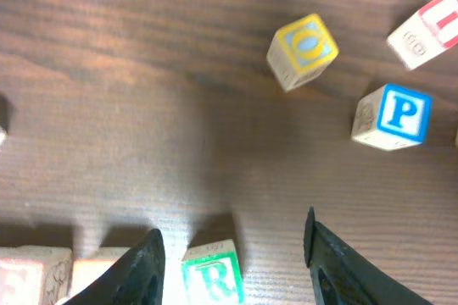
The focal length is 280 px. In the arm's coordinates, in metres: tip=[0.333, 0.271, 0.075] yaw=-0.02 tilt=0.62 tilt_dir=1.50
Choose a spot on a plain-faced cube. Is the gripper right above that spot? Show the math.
Plain-faced cube: pixel (210, 267)
Where the gripper would land: (224, 230)
Error right in the picture ≈ -0.008 m
Error up in the picture ≈ -0.016 m
Picture right, in the arm's axes = (cos(yaw), sin(yaw)) = (cos(-0.02), sin(-0.02)) = (1.000, -0.020)
Picture up, in the arm's axes = (-sin(yaw), cos(yaw)) = (0.020, 1.000)
Move = error right × picture right + error up × picture up = -0.008 × (1.000, -0.020) + (-0.016) × (0.020, 1.000) = (-0.008, -0.016) m
Goal = tip + move = (0.333, 0.271) + (-0.008, -0.016) = (0.325, 0.255) m
Length of the move = √((-0.008)² + (-0.016)²) = 0.018 m
Lined up (within 0.02 m)? 0.018 < 0.02, so yes
